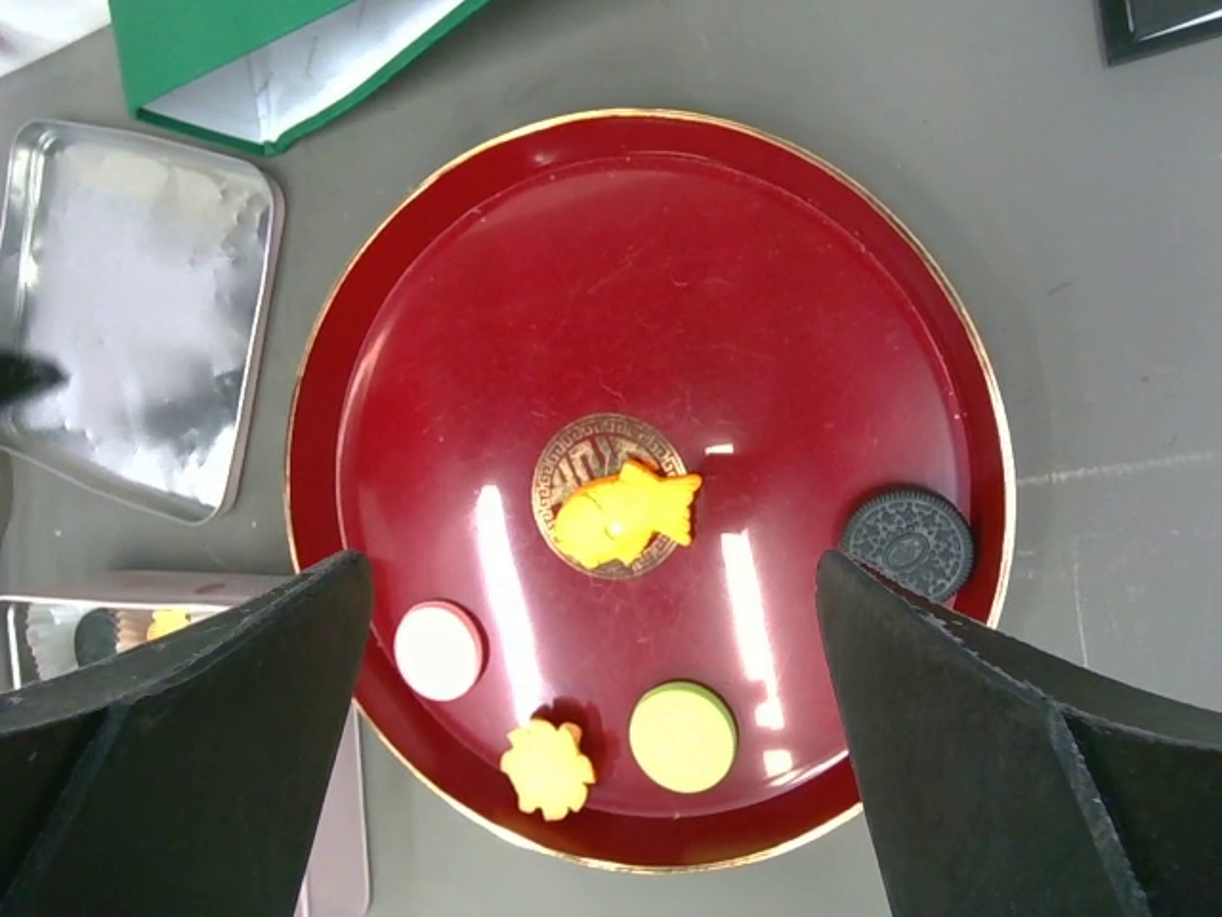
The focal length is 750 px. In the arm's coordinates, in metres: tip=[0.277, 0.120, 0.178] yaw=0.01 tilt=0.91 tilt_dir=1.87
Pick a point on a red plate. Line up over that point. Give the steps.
Red plate: at (673, 272)
Spot straight below the gripper: (735, 509)
Error right in the image ≈ -0.025 m
Error up in the image ≈ 0.095 m
Image right, in the arm's axes = (cos(yaw), sin(yaw)) = (cos(0.01), sin(0.01)) = (1.000, 0.010)
Image up, in the arm's axes = (-sin(yaw), cos(yaw)) = (-0.010, 1.000)
Move = error right × image right + error up × image up = -0.025 × (1.000, 0.010) + 0.095 × (-0.010, 1.000) = (-0.026, 0.095) m
Target = tip + move = (0.277, 0.120) + (-0.026, 0.095) = (0.251, 0.215) m
Length of the move = √((-0.026)² + 0.095²) = 0.098 m
Already lined up (within 0.02 m)? 0.098 ≥ 0.02, so no
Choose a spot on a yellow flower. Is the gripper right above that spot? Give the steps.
Yellow flower: at (545, 765)
Spot straight below the gripper: (735, 509)
Error right in the image ≈ -0.079 m
Error up in the image ≈ -0.111 m
Image right, in the arm's axes = (cos(yaw), sin(yaw)) = (cos(0.01), sin(0.01)) = (1.000, 0.010)
Image up, in the arm's axes = (-sin(yaw), cos(yaw)) = (-0.010, 1.000)
Move = error right × image right + error up × image up = -0.079 × (1.000, 0.010) + (-0.111) × (-0.010, 1.000) = (-0.078, -0.112) m
Target = tip + move = (0.277, 0.120) + (-0.078, -0.112) = (0.199, 0.008) m
Length of the move = √((-0.078)² + (-0.112)²) = 0.136 m
Lined up (within 0.02 m)? 0.136 ≥ 0.02, so no
